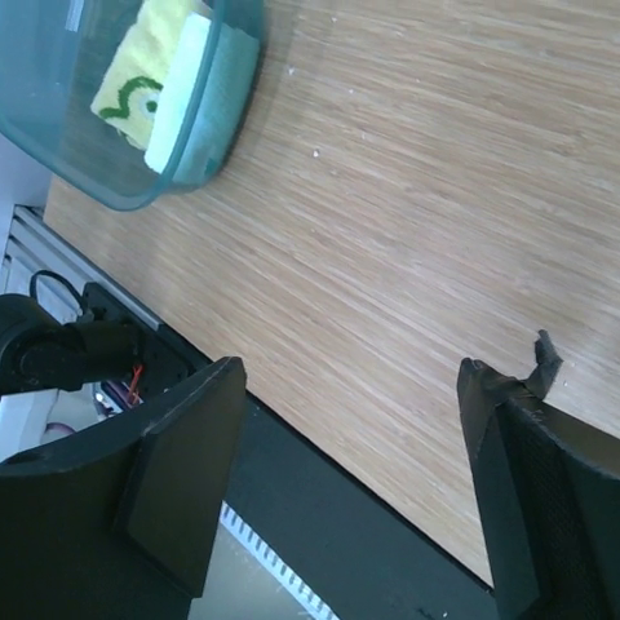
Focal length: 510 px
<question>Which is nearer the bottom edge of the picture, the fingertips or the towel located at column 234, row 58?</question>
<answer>The fingertips.</answer>
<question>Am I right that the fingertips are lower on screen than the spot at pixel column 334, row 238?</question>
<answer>Yes.</answer>
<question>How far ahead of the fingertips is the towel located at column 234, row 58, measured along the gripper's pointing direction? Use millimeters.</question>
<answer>About 321 millimeters.</answer>
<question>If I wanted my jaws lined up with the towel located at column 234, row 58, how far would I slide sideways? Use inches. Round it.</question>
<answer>Left: 4 inches.</answer>
